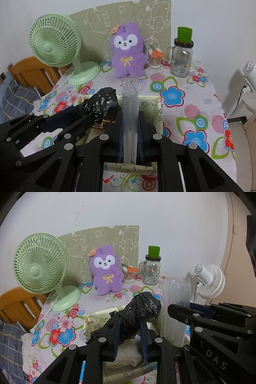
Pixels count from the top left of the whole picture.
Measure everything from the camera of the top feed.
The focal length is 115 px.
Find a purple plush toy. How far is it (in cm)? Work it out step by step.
Pixel: (128, 50)
Edges: (112, 52), (143, 49)
Size in the image = √((143 - 112)² + (52 - 49)²) = 31 px
Physical size ≈ 12.0 cm
Distance = focal length × physical size / size in the image = 115 × 12.0 / 31 = 44.5 cm
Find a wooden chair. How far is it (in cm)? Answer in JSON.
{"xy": [31, 71], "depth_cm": 67.1}
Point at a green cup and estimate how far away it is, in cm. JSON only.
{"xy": [185, 35], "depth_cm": 31.5}
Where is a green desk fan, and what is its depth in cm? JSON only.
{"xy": [55, 45], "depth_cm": 29.8}
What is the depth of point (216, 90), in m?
0.593
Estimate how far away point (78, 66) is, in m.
0.481
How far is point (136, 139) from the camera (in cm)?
11.4
